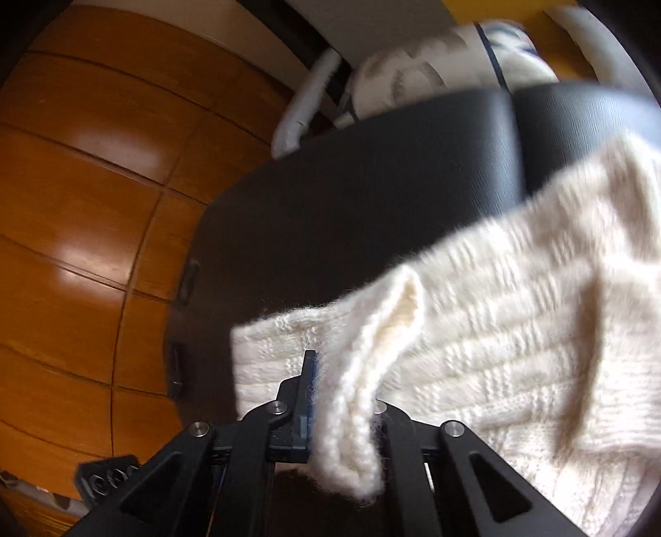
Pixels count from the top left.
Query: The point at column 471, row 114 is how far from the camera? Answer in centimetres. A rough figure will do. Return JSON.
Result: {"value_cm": 15}
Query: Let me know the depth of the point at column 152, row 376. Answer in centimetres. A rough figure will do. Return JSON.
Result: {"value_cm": 78}
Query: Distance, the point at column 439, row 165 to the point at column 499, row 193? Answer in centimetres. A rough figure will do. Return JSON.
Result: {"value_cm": 6}
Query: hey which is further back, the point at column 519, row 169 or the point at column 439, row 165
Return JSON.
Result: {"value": "point at column 439, row 165"}
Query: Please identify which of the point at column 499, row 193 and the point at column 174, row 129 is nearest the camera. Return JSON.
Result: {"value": "point at column 499, row 193"}
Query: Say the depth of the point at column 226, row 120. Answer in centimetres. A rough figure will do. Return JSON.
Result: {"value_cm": 84}
